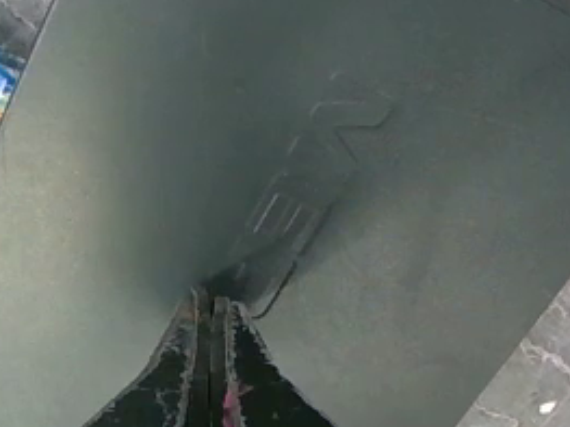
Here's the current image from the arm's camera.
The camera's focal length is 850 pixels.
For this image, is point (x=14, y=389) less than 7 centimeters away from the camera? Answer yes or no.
No.
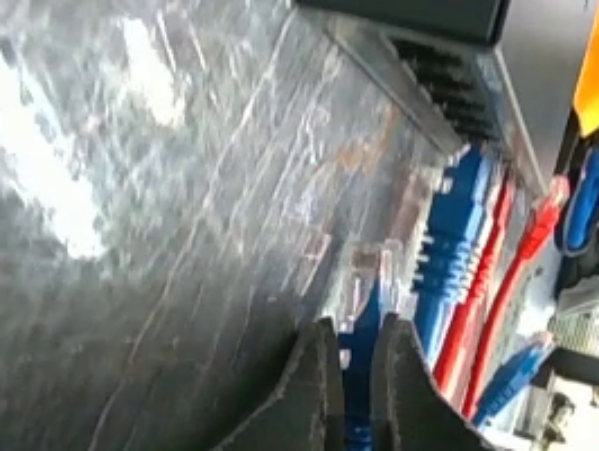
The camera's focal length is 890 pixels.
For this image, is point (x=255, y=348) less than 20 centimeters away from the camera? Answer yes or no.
Yes.
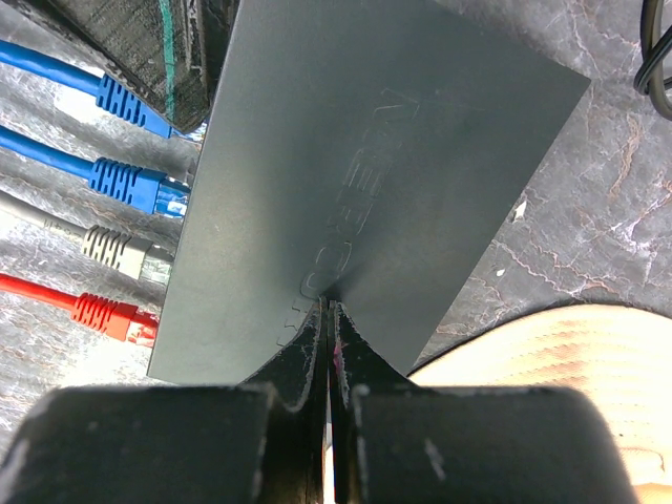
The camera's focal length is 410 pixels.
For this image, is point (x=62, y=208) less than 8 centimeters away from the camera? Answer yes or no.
No.
